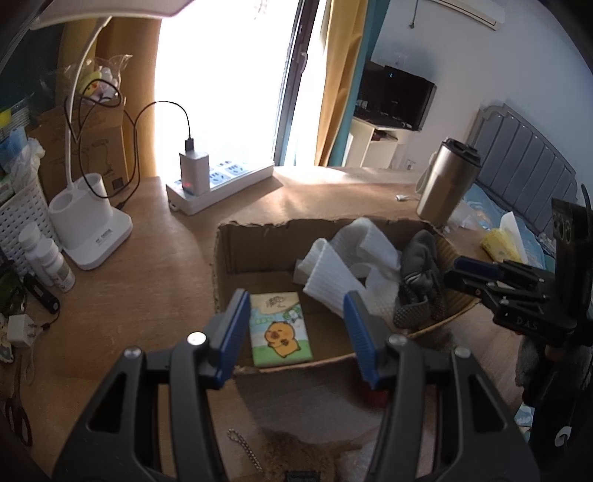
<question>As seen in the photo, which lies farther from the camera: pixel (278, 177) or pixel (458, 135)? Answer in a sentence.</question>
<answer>I'd go with pixel (458, 135).</answer>
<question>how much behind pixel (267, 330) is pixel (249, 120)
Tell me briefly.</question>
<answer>92.8 cm.</answer>
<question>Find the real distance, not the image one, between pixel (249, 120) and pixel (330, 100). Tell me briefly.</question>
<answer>Close to 48.6 cm.</answer>
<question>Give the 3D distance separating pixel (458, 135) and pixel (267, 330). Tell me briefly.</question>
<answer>approx 222.3 cm</answer>
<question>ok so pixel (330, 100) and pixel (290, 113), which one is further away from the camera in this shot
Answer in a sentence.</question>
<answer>Pixel (290, 113) is deeper.</answer>
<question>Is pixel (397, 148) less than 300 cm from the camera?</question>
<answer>Yes.</answer>
